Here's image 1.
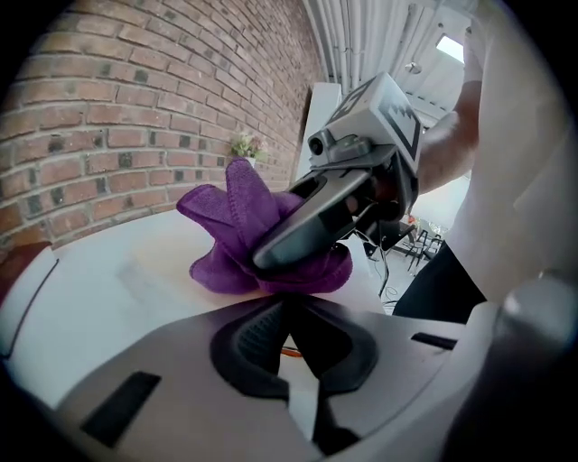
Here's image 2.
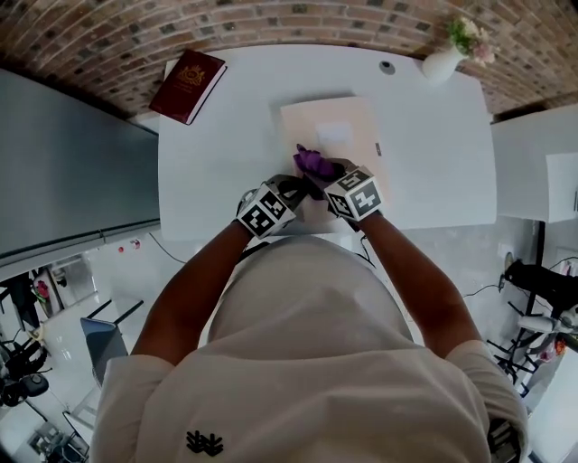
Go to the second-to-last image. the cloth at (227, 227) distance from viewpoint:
10.5 centimetres.
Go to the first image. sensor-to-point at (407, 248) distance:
228.6 centimetres.
